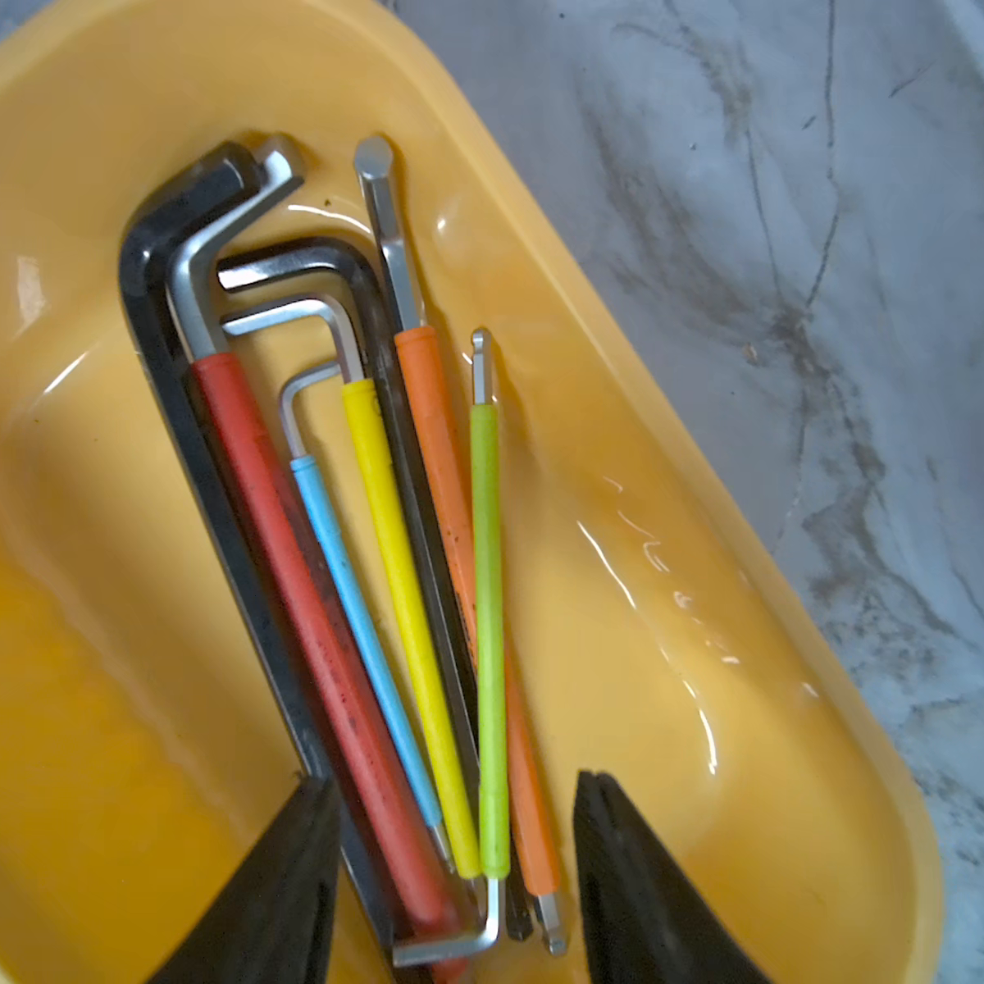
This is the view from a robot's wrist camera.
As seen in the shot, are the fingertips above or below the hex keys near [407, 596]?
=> Below
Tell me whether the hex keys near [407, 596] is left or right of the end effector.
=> Left
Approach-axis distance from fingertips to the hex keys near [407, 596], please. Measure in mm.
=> 64 millimeters
